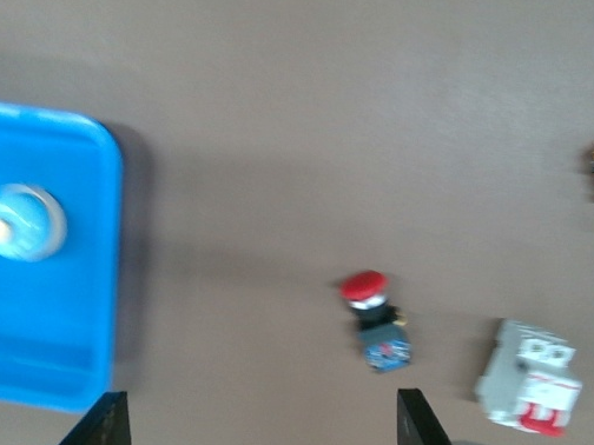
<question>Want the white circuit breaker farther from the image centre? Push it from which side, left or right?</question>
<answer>left</answer>
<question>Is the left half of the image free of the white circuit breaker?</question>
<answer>yes</answer>
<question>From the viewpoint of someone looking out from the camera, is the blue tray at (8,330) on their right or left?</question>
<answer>left</answer>
